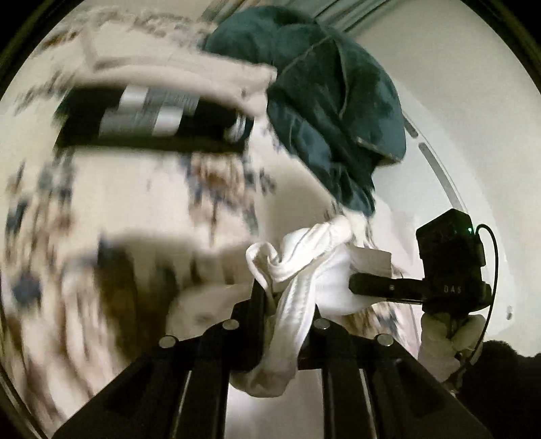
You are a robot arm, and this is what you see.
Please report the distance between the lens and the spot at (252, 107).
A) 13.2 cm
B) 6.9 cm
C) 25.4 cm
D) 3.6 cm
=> C) 25.4 cm
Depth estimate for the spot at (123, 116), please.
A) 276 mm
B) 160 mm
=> B) 160 mm
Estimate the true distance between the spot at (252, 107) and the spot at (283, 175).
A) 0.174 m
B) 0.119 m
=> A) 0.174 m
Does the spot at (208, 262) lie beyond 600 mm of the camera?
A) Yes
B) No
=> B) No
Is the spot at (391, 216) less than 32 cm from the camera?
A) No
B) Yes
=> A) No
